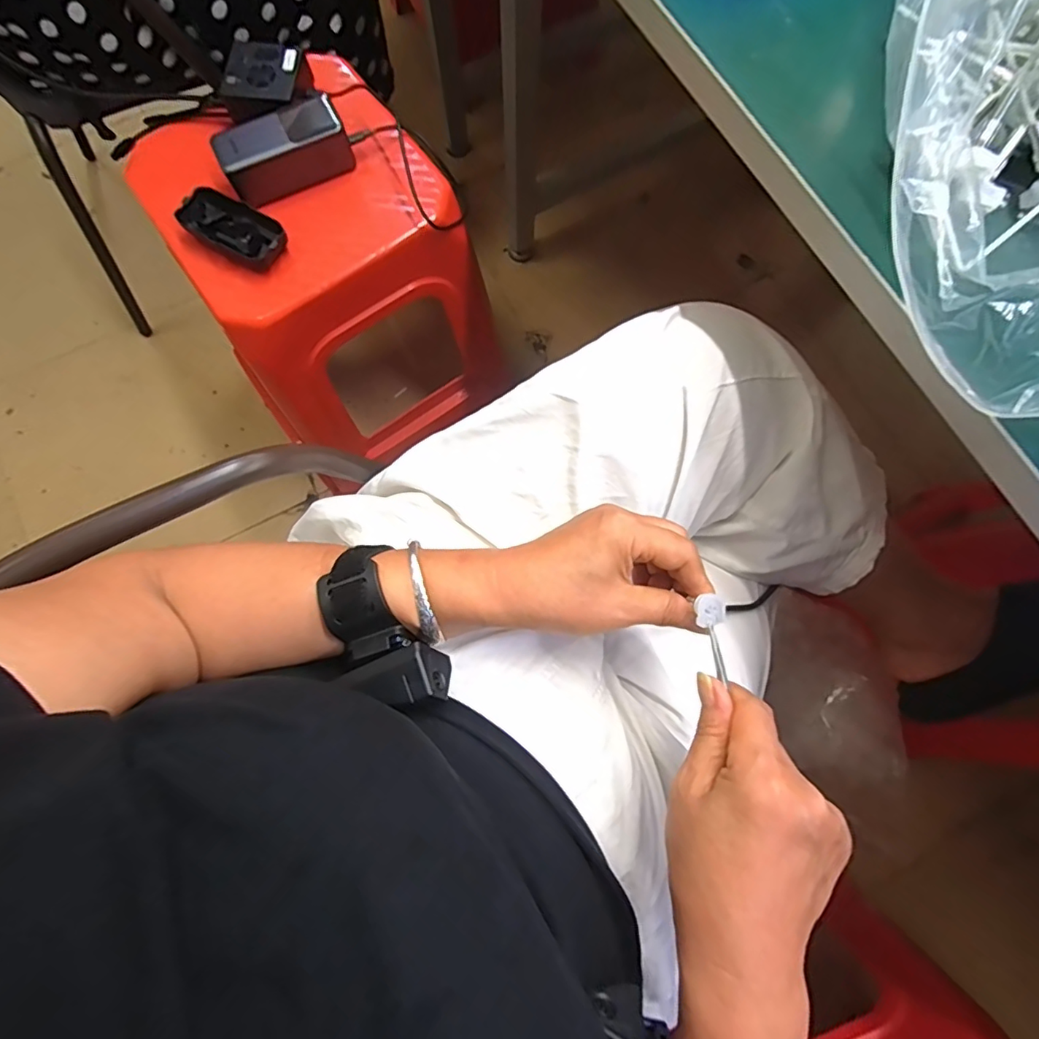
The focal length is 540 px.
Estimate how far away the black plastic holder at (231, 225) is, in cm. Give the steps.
Edge pixels: (182, 203), (280, 255)
Real span ≈ 11.8 cm
Apparent span = √((280 − 182)² + (255 − 203)²) = 111 px
Distance from the camera = focal length × real span ÷ apparent span = 540 × 11.8 ÷ 111 = 57.4 cm
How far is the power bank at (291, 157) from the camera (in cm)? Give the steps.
Edge pixels: (223, 174), (343, 126)
Real span ≈ 14.0 cm
Apparent span = √((343 − 223)² + (174 − 126)²) = 129 px
Distance from the camera = focal length × real span ÷ apparent span = 540 × 14.0 ÷ 129 = 58.6 cm
